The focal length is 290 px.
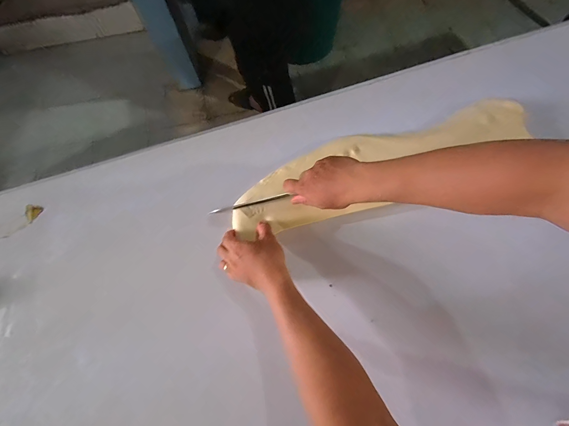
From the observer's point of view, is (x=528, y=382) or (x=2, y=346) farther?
(x=2, y=346)

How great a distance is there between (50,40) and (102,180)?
84.30 inches

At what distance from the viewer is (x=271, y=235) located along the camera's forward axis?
1.590 ft

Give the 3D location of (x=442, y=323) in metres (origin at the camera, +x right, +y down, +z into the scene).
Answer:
(0.264, 0.186, 0.476)

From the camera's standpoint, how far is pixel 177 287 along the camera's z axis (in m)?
0.765

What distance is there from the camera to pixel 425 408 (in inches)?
17.14

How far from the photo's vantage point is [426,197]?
368 mm

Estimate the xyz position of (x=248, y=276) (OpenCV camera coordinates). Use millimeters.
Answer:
(-59, 104, 464)

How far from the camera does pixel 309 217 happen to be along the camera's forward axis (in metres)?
0.533

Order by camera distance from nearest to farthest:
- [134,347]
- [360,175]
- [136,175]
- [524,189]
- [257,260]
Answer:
1. [524,189]
2. [360,175]
3. [257,260]
4. [134,347]
5. [136,175]

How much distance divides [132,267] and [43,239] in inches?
7.46

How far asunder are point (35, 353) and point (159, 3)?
1.521 m

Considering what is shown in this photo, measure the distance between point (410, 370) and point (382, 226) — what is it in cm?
24.3

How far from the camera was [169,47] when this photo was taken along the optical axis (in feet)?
5.089

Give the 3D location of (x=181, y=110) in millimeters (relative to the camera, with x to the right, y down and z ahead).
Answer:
(-645, -641, 1789)

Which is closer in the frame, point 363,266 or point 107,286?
point 363,266

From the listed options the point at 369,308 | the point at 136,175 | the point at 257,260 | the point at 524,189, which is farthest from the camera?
the point at 136,175

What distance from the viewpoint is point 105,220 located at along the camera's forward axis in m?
0.713

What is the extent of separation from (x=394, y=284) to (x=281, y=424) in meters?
0.301

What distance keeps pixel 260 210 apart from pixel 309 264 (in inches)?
5.33

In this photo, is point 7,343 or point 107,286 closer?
point 7,343

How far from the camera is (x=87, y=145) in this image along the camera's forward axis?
1.652m

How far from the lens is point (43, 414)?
1.528 ft
